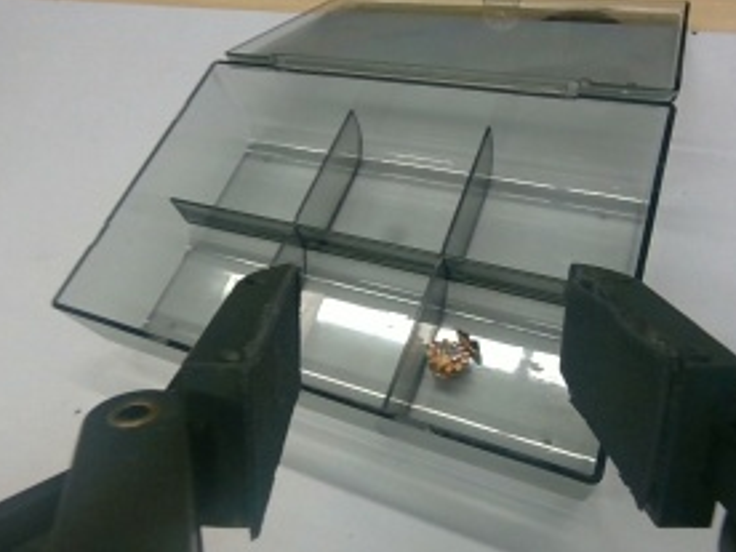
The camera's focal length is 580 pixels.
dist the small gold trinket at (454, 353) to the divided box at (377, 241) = 5.1 cm
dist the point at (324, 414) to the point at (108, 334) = 8.2 cm
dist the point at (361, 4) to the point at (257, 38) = 7.0 cm
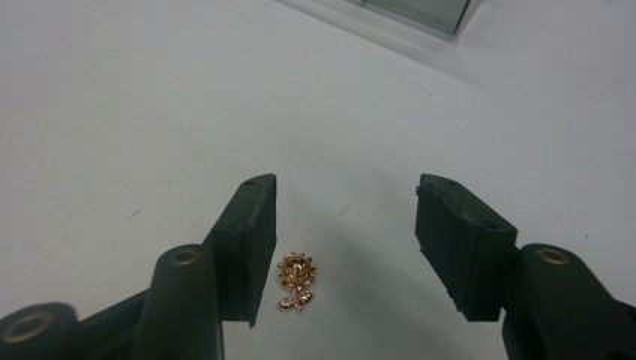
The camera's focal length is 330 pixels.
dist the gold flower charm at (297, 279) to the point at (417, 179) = 6.9 cm
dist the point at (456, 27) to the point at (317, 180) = 11.7 cm
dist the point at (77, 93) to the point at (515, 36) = 24.8 cm
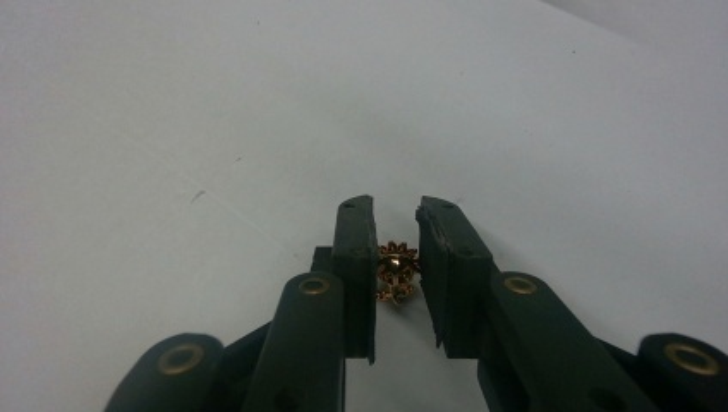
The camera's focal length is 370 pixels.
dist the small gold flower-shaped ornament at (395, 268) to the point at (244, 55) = 11.3 cm
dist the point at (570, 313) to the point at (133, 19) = 19.9 cm
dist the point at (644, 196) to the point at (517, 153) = 4.4 cm
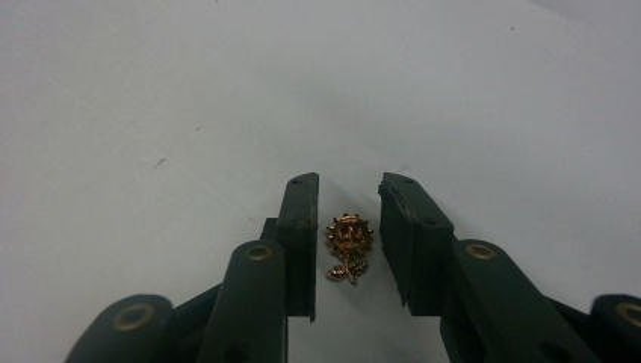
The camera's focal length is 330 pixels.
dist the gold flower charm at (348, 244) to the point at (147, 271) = 6.8 cm
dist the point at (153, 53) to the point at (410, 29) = 11.1 cm
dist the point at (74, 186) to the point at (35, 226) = 1.8 cm
